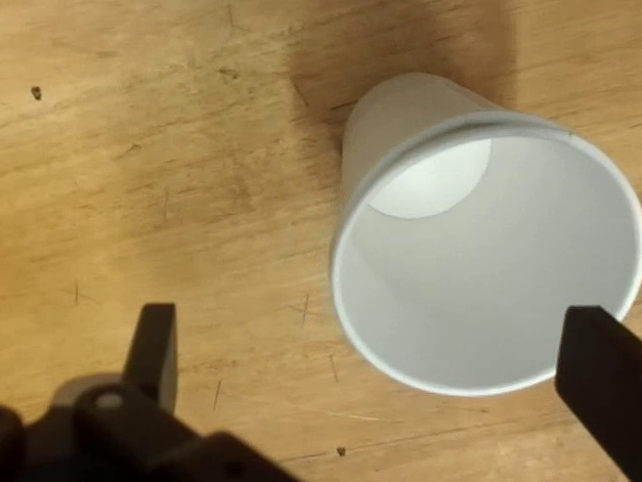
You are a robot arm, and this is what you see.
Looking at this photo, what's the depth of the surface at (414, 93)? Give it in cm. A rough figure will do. 26 centimetres from the camera.
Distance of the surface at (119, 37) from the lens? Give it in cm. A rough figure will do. I'd estimate 29 centimetres.
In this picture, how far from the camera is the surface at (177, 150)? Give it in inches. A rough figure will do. Estimated at 12 inches.
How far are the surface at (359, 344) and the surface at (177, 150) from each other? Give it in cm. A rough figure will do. Straight line: 14 centimetres.
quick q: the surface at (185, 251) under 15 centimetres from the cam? No.
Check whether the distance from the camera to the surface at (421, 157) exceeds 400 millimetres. No.
